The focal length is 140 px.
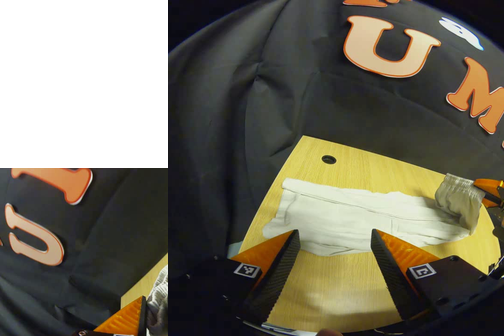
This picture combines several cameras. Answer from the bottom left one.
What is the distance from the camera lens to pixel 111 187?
309 millimetres

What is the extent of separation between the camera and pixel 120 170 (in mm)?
273

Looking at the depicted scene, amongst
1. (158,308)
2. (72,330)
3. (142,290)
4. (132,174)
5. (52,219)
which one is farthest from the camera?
(72,330)

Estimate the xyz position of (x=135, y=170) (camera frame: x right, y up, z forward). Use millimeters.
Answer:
(103, 225, 262)

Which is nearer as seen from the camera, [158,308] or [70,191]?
[158,308]

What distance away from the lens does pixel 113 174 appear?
11.21 inches

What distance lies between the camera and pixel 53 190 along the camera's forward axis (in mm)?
356

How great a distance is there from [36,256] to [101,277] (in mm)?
308

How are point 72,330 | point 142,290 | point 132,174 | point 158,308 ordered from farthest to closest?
1. point 72,330
2. point 142,290
3. point 132,174
4. point 158,308

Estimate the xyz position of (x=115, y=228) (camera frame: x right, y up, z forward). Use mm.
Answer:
(92, 80, 393)

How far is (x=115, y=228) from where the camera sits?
1.295 feet

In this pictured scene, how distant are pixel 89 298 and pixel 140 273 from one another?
0.313 meters

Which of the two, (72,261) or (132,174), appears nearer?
(132,174)

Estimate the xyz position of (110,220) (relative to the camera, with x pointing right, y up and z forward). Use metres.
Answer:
(0.074, 0.103, 0.378)

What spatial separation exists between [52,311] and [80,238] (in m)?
0.634

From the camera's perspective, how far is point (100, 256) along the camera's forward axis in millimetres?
489

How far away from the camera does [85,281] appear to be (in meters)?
0.615

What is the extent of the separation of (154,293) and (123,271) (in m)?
0.402

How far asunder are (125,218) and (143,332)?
34.4 centimetres

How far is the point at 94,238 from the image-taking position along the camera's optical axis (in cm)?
44.1

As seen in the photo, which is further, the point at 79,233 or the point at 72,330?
the point at 72,330

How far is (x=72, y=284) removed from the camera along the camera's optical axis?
2.159 feet

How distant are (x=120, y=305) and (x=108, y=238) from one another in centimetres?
44.2
